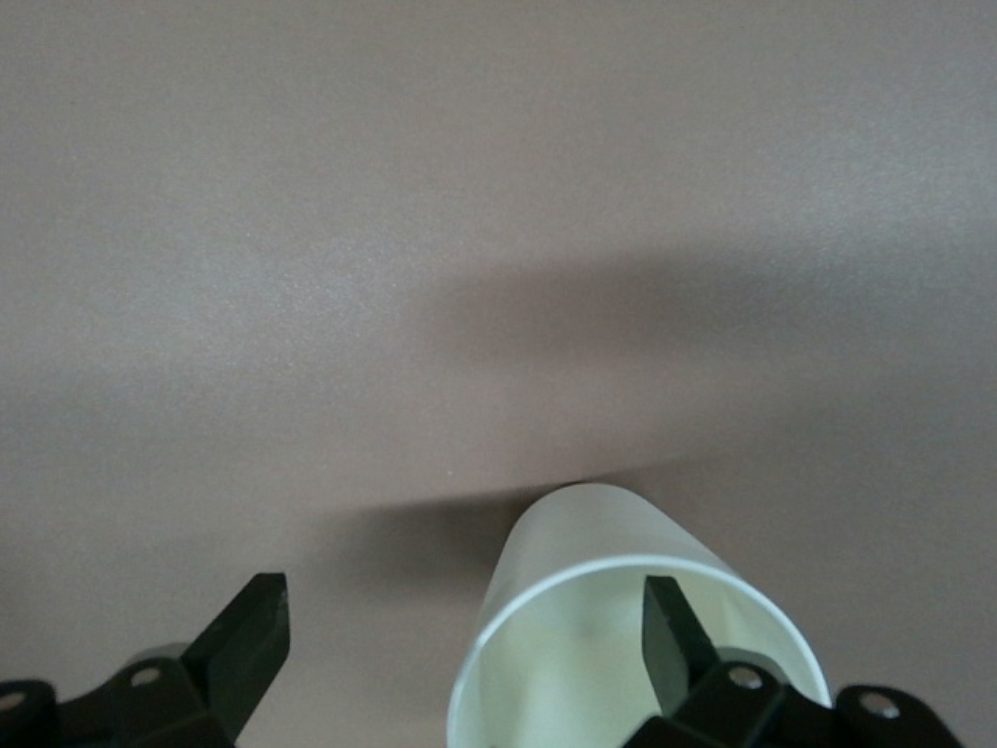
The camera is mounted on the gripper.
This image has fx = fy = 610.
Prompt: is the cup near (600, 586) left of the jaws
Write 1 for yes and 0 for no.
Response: 0

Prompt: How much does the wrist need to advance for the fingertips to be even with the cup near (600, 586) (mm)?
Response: approx. 37 millimeters

